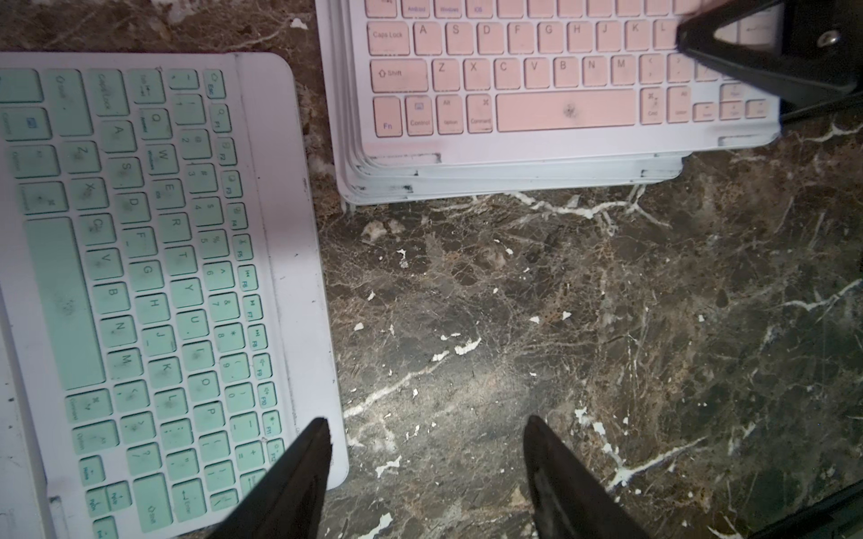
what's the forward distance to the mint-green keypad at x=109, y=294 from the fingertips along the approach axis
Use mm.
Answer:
74 millimeters more.
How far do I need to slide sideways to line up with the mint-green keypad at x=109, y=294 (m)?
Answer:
From here, 0.167 meters left.
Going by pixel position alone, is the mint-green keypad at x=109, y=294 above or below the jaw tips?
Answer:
The mint-green keypad at x=109, y=294 appears above the jaw tips in the frame.
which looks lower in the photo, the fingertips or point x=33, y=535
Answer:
Point x=33, y=535 is lower in the photo.
